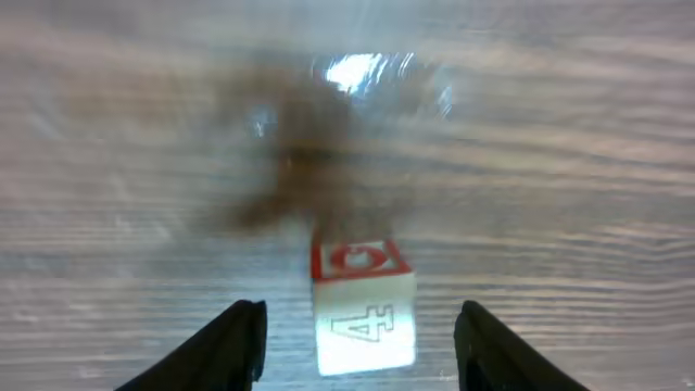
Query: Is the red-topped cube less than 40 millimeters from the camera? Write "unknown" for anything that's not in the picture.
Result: no
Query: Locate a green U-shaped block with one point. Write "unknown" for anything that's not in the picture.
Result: unknown
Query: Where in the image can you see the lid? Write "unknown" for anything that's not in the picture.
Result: unknown
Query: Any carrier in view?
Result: no
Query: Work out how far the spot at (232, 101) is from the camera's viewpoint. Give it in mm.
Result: 112
